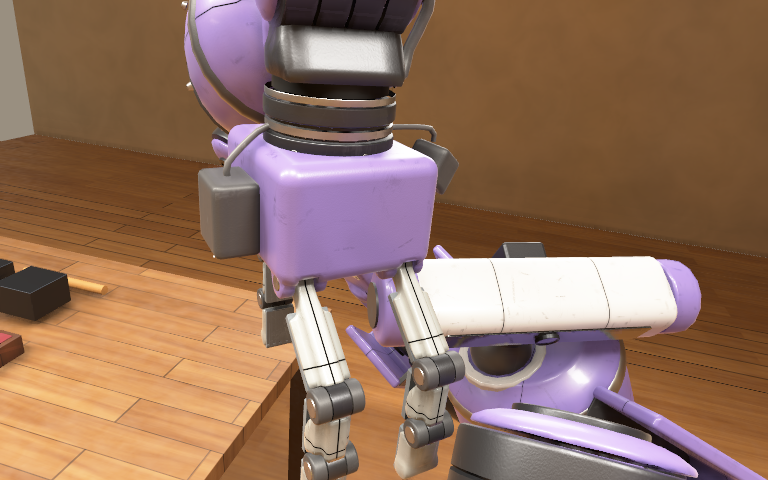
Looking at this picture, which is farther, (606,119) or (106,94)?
(106,94)

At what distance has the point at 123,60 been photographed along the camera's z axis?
5508 mm

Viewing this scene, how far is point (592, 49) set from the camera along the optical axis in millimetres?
4355

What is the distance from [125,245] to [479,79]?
121.74 inches

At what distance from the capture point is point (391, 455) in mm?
2171

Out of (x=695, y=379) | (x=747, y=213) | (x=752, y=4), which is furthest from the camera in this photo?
(x=747, y=213)

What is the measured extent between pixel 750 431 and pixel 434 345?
114.27 inches

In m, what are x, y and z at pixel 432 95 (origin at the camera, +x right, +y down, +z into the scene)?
(0.429, -1.278, 4.817)

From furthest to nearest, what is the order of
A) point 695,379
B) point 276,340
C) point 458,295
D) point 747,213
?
point 747,213 > point 695,379 > point 458,295 > point 276,340

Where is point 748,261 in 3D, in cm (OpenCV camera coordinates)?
(297.6, 17.6, 444.5)

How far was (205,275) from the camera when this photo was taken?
11.218ft

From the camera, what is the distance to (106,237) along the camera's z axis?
3805 mm

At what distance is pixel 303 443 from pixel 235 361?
116.3cm

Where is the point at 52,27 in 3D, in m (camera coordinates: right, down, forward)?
(-3.403, -2.182, 5.590)

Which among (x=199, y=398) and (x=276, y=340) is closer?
(x=276, y=340)

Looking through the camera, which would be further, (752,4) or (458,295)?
(752,4)

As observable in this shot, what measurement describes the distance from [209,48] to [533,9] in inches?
181.65

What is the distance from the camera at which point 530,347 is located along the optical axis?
0.61 metres

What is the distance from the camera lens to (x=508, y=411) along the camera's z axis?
21.7cm

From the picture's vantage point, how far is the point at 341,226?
9.45 inches

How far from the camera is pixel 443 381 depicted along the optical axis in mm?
253

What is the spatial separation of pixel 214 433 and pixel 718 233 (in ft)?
15.51

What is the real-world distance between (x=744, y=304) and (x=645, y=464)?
4.25 metres
